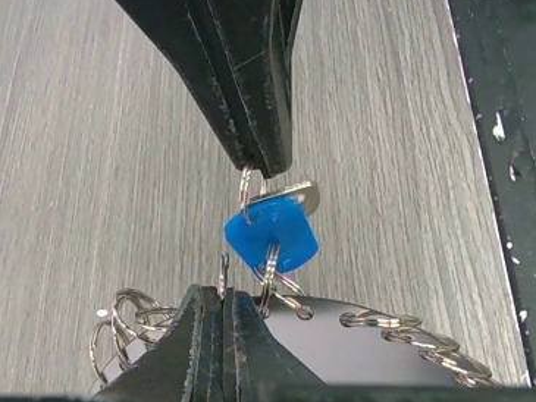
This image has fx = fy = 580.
Quick check: width of the blue key seen at 278,220?
[A] 2.0 cm
[B] 4.3 cm
=> [A] 2.0 cm
